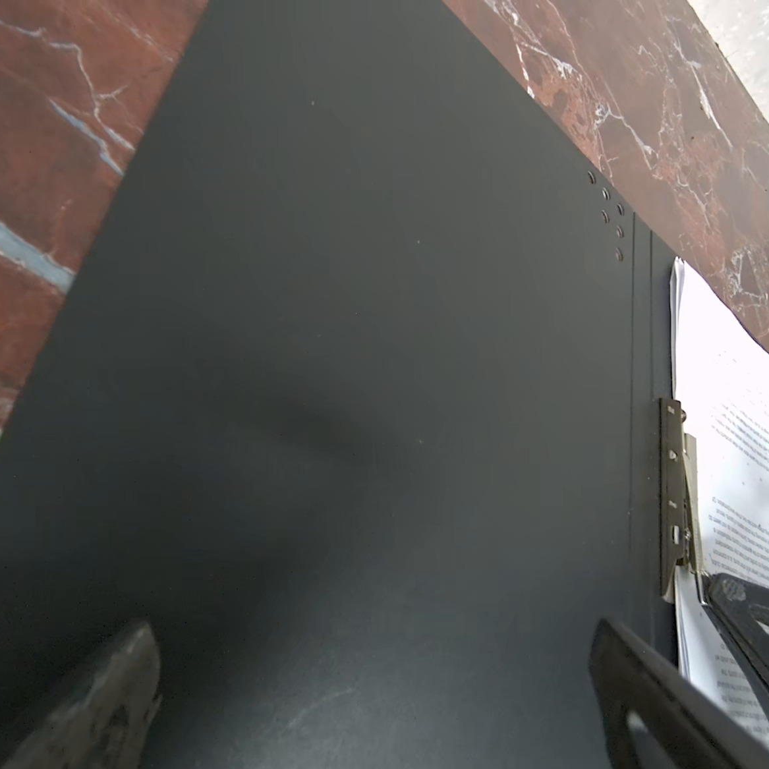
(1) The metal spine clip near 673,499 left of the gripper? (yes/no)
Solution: no
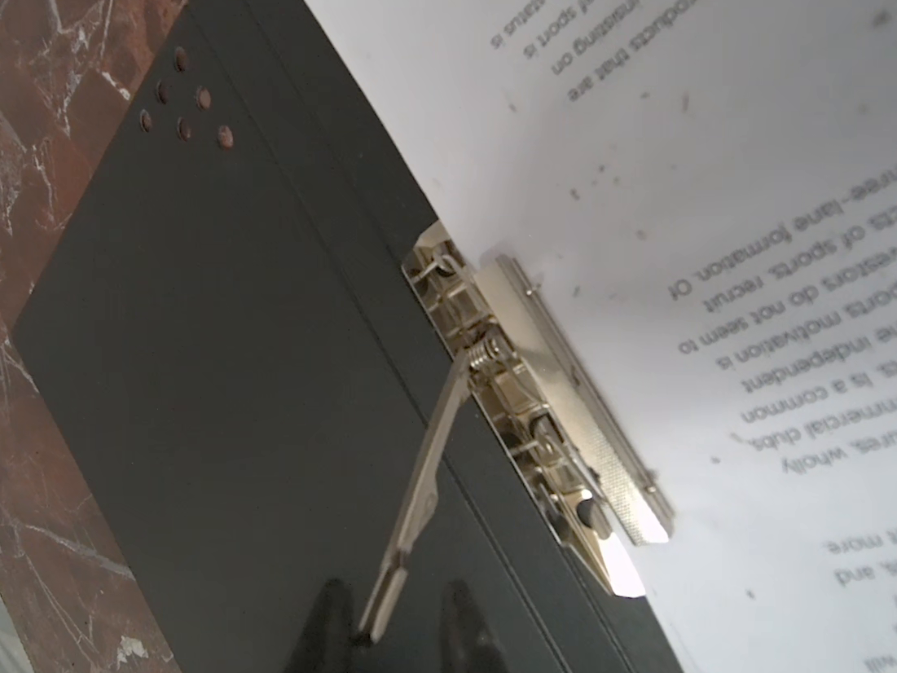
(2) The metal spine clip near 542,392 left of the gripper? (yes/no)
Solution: no
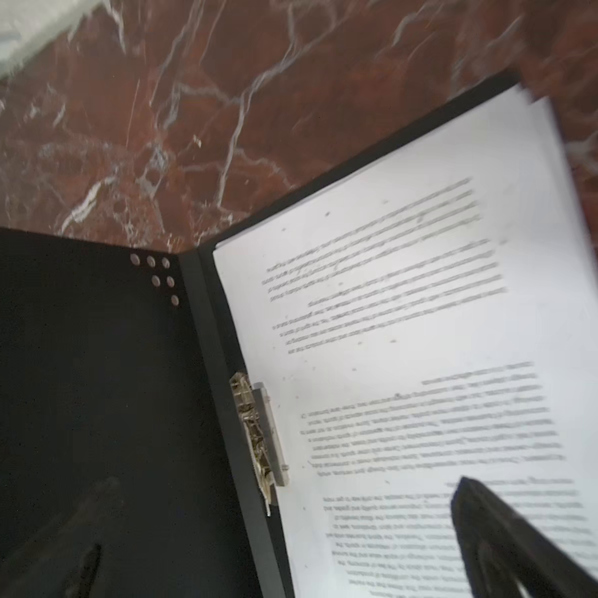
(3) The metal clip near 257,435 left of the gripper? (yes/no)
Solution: yes
